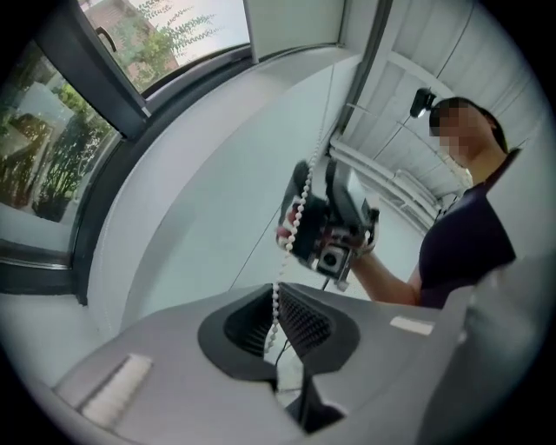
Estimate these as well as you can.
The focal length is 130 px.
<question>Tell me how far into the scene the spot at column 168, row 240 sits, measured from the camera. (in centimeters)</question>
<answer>20.9</answer>
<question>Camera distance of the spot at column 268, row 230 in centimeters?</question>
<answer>106.6</answer>
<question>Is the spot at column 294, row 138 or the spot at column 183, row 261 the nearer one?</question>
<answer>spot at column 183, row 261</answer>
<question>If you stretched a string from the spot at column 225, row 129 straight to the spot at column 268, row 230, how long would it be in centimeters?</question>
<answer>88.9</answer>
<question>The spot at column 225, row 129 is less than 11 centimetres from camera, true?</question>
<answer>Nope.</answer>
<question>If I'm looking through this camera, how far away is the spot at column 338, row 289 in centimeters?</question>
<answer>145.6</answer>
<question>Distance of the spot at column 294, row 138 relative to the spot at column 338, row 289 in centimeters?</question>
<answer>171.7</answer>
